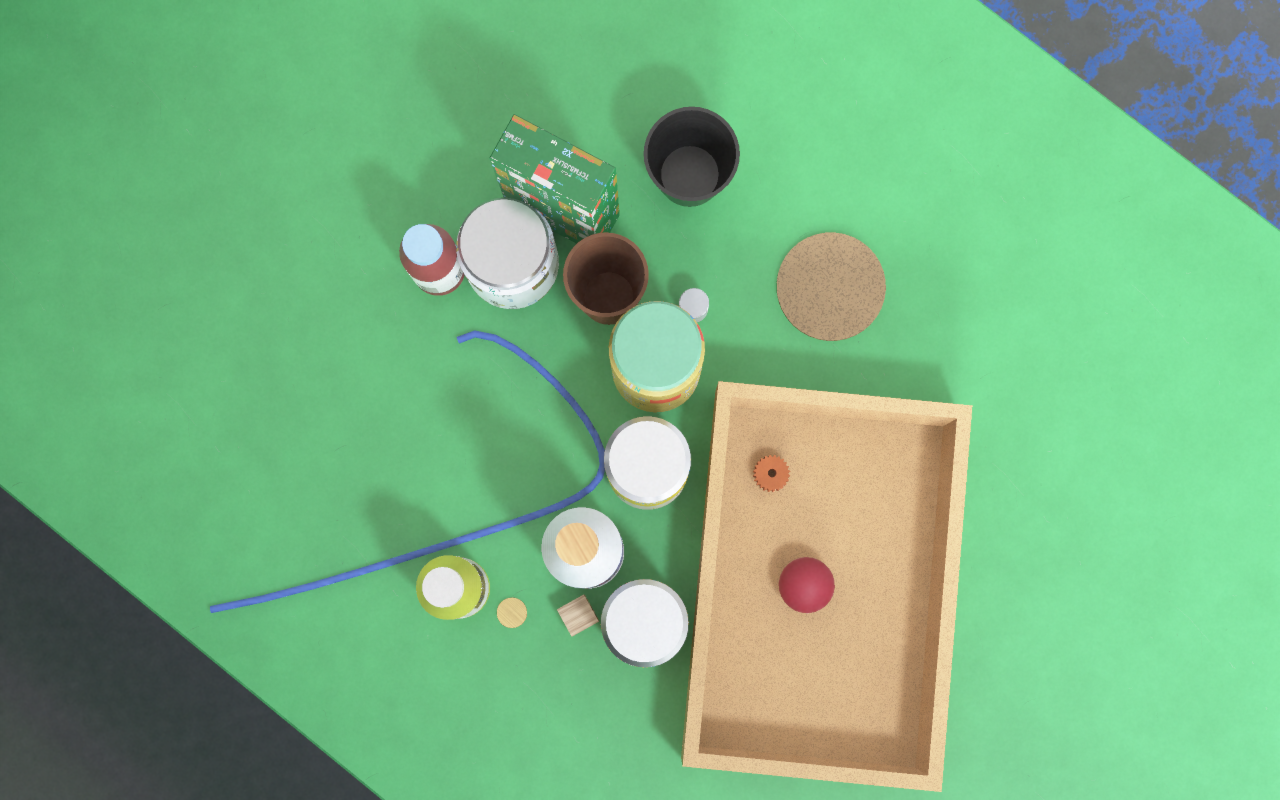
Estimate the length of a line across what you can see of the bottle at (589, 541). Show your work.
Physical span ≈ 5.8 cm
Edges: (555, 576), (610, 521)
Span in pixels = √((610 - 555)² + (576 - 521)²) = 78 px
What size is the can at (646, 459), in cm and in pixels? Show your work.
Physical span ≈ 7.0 cm
Edges: (627, 421), (668, 503)
Span in pixels = √((668 - 627)² + (503 - 421)²) = 92 px
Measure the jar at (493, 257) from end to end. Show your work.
Physical span ≈ 7.6 cm
Edges: (461, 268), (553, 238)
Span in pixels = √((553 - 461)² + (268 - 238)²) = 97 px
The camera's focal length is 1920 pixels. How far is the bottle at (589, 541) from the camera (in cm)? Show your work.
Depth = focal length × physical span / span in pixels = 1920 × 5.8 / 78 = 142.8 cm
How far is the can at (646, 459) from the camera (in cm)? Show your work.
Depth = focal length × physical span / span in pixels = 1920 × 7.0 / 92 = 146.1 cm
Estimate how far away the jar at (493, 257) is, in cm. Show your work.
Depth = focal length × physical span / span in pixels = 1920 × 7.6 / 97 = 150.4 cm
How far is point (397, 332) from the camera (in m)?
1.59
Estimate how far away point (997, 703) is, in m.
1.56
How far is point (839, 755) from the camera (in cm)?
155.3
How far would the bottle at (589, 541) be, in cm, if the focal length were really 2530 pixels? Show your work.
Depth = focal length × physical span / span in pixels = 2530 × 5.8 / 78 = 188.1 cm
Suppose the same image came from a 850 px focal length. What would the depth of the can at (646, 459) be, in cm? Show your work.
Depth = focal length × physical span / span in pixels = 850 × 7.0 / 92 = 64.7 cm
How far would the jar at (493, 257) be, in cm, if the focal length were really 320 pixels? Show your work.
Depth = focal length × physical span / span in pixels = 320 × 7.6 / 97 = 25.1 cm
